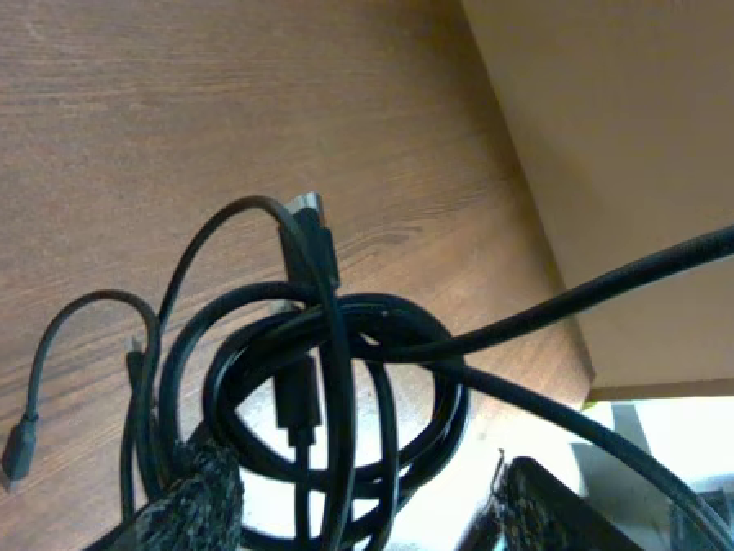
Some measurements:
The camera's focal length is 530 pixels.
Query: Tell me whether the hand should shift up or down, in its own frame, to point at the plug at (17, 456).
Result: Down.
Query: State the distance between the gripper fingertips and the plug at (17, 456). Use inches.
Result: Roughly 10.2 inches.
